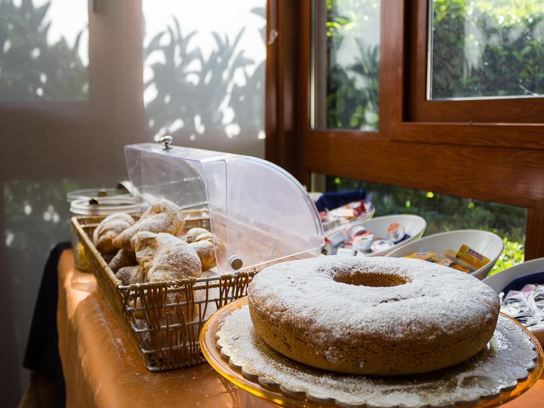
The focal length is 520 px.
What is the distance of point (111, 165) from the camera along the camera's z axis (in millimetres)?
1867

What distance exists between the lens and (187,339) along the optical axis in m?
0.79

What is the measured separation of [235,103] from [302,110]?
0.26 meters

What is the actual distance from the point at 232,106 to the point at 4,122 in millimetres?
786

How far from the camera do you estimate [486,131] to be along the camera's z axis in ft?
3.99

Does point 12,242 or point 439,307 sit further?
point 12,242

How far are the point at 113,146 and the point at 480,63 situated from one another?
1.22 m

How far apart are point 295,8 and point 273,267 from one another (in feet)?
5.27

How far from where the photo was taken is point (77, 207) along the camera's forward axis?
4.46 feet

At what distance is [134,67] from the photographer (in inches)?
73.0

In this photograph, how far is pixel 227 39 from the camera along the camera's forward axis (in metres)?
1.98

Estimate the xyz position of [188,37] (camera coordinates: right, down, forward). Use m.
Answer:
(-0.30, -0.61, 1.92)

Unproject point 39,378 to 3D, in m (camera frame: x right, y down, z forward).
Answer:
(-0.74, 0.56, 1.68)

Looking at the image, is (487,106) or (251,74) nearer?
(487,106)

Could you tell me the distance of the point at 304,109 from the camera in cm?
204

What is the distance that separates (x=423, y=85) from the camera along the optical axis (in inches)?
58.1

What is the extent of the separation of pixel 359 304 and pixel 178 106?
1.55 metres

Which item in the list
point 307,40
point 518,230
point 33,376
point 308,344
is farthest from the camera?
point 307,40

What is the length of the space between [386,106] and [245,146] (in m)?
0.65

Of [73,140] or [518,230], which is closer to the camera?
[518,230]

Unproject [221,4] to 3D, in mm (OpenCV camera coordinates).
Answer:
(-188, -739, 1944)

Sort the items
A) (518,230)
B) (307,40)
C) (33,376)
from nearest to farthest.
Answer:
(518,230)
(33,376)
(307,40)

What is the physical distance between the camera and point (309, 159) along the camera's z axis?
2.03 meters
